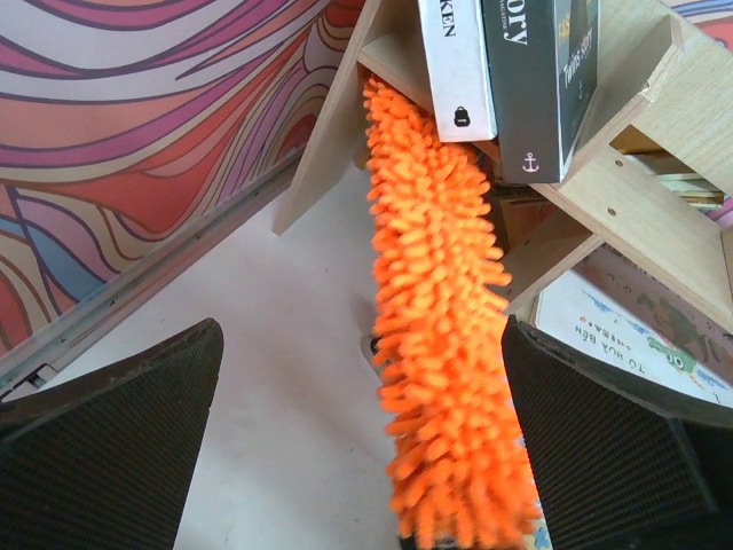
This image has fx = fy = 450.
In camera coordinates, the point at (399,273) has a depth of 27.2 cm.
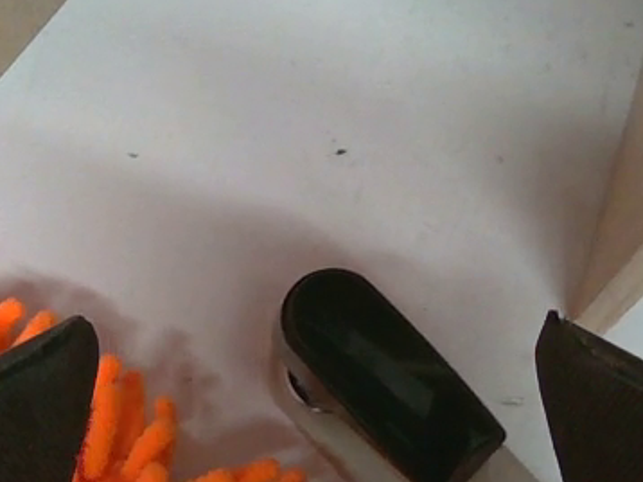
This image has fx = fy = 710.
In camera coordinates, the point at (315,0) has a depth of 30.9 cm.
